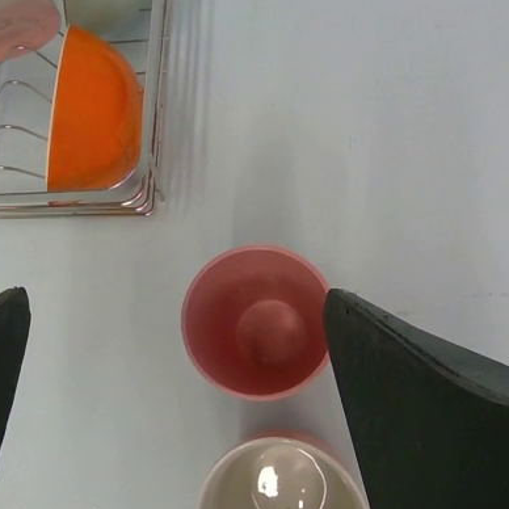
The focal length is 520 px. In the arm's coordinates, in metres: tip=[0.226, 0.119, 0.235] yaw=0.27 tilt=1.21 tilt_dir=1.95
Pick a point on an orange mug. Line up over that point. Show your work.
Orange mug: pixel (285, 503)
Where the gripper would land: (267, 359)
Offset right in the image ≈ 0.008 m
Offset up in the image ≈ -0.086 m
Image right, in the arm's axes = (cos(yaw), sin(yaw)) = (cos(0.27), sin(0.27)) = (0.964, 0.267)
Image up, in the arm's axes = (-sin(yaw), cos(yaw)) = (-0.267, 0.964)
Move = offset right × image right + offset up × image up = 0.008 × (0.964, 0.267) + (-0.086) × (-0.267, 0.964) = (0.031, -0.081) m
Goal = tip + move = (0.226, 0.119) + (0.031, -0.081) = (0.257, 0.038) m
Distance to move = √(0.031² + (-0.081)²) = 0.087 m
Lined up to begin with (within 0.02 m)? 0.087 ≥ 0.02, so no
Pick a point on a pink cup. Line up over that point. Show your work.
Pink cup: pixel (257, 324)
Where the gripper would land: (267, 359)
Offset right in the image ≈ -0.006 m
Offset up in the image ≈ 0.023 m
Image right, in the arm's axes = (cos(yaw), sin(yaw)) = (cos(0.27), sin(0.27)) = (0.964, 0.267)
Image up, in the arm's axes = (-sin(yaw), cos(yaw)) = (-0.267, 0.964)
Move = offset right × image right + offset up × image up = -0.006 × (0.964, 0.267) + 0.023 × (-0.267, 0.964) = (-0.012, 0.021) m
Goal = tip + move = (0.226, 0.119) + (-0.012, 0.021) = (0.214, 0.140) m
Distance to move = √((-0.012)² + 0.021²) = 0.024 m
Lined up to begin with (within 0.02 m)? 0.024 ≥ 0.02, so no
